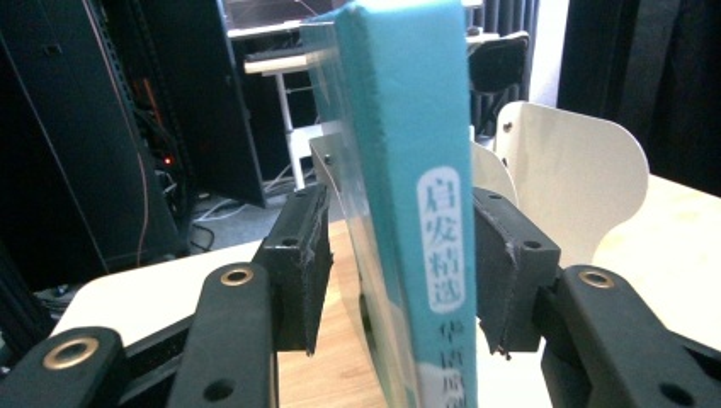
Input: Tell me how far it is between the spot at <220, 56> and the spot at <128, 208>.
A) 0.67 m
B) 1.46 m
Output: A
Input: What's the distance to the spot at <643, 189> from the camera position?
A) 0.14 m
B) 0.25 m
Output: B
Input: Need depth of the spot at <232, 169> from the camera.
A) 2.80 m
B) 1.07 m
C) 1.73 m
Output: C
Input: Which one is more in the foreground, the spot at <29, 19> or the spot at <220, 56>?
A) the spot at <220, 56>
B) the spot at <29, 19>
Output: B
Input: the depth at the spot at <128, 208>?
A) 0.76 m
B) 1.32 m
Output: B
